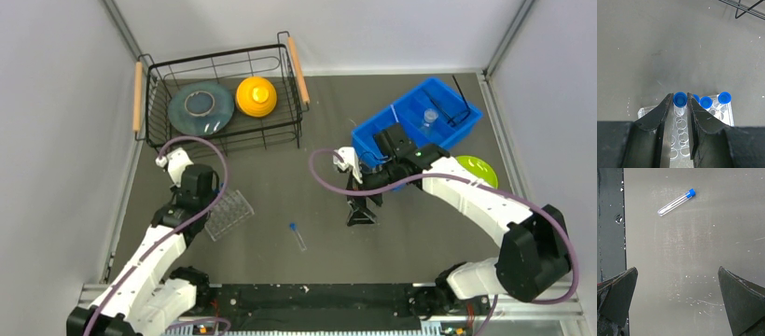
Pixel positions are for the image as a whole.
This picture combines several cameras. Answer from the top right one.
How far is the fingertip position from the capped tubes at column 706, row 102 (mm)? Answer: 29
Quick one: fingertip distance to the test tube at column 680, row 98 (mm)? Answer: 17
